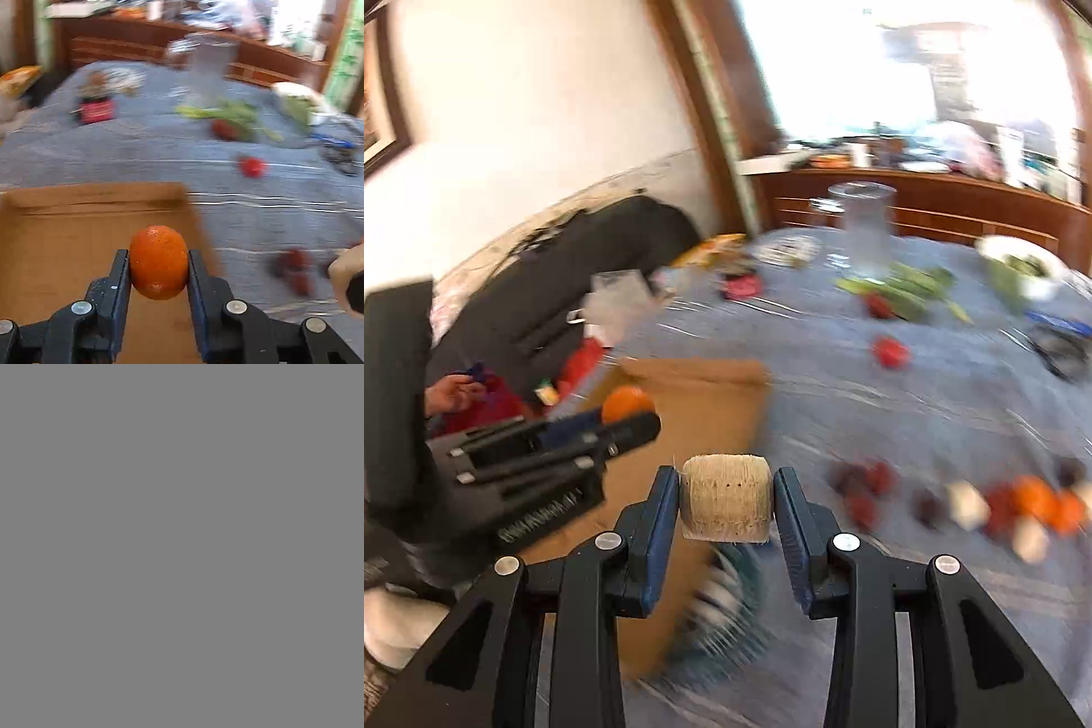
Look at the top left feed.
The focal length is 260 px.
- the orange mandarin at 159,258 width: 0.025 m
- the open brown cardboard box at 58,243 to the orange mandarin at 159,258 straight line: 0.179 m
